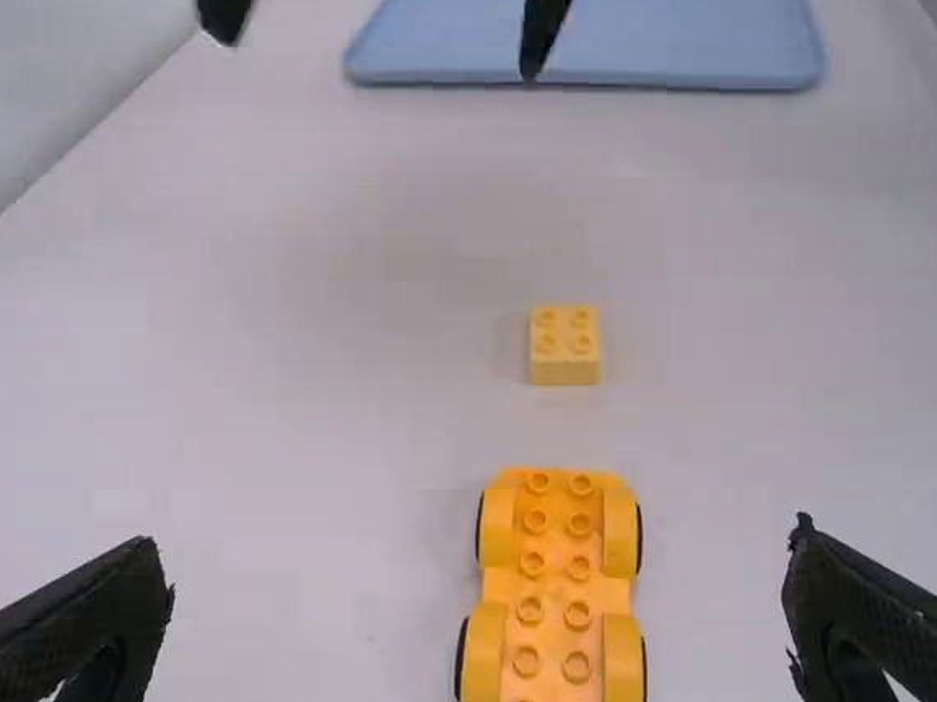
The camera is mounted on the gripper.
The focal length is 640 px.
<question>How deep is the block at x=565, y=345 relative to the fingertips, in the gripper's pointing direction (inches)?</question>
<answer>It's 7.7 in.</answer>
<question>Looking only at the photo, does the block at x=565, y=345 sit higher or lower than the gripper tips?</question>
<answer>In the photo, the block at x=565, y=345 appears higher than the gripper tips.</answer>
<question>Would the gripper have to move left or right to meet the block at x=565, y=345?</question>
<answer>Right, that's it.</answer>
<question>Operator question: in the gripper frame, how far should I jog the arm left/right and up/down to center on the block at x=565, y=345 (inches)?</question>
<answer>Go 1.7 in to the right and 2.4 in down.</answer>
